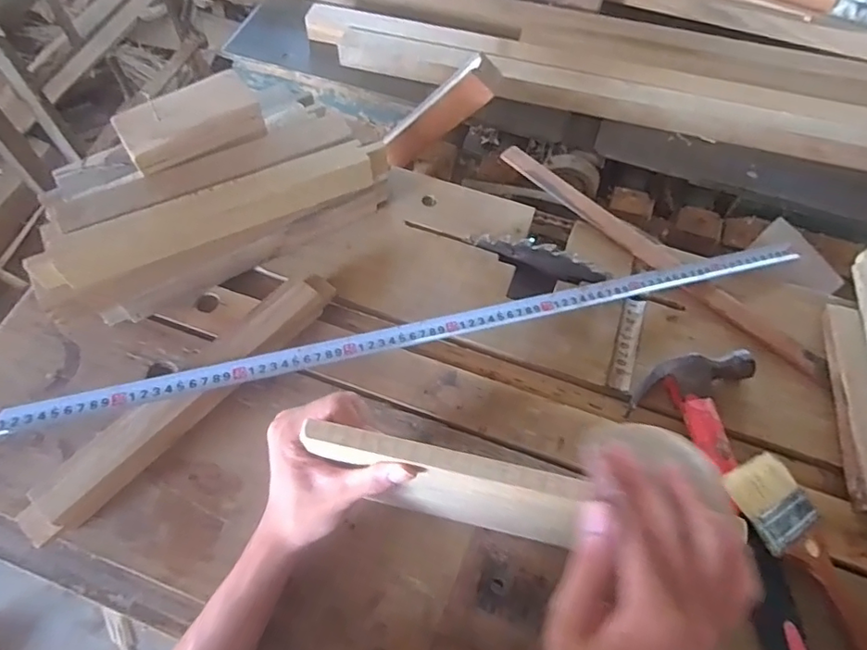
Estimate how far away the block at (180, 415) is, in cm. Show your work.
Opposite edges: (26, 534), (320, 277)
Actual span ~ 34.6 cm
Span in the image = sqrt((320 - 26)**2 + (534 - 277)**2) = 390 px
Focal length ~ 560 px
Distance from the camera = focal length * actual span / span in the image = 560 * 34.6 / 390 = 49.7 cm
